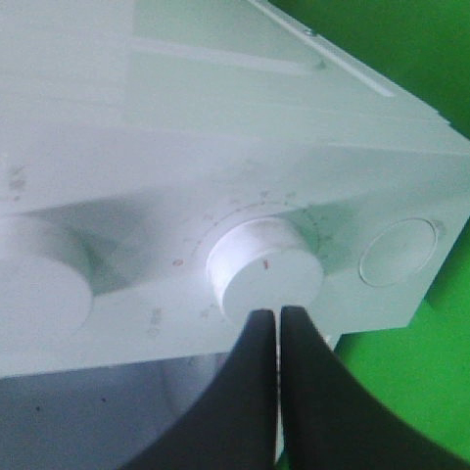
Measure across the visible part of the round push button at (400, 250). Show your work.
Real size ≈ 3.4 cm
Edge pixels: (365, 282), (432, 224)
Size in the image = sqrt((432 - 365)^2 + (282 - 224)^2) = 89 px
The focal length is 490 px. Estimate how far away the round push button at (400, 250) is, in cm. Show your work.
Distance = focal length * real size / size in the image = 490 * 3.4 / 89 = 18.7 cm
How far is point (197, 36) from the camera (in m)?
0.21
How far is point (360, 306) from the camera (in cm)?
20.1
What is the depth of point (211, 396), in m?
0.08
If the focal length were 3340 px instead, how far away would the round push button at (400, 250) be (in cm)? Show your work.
Distance = focal length * real size / size in the image = 3340 * 3.4 / 89 = 127.6 cm
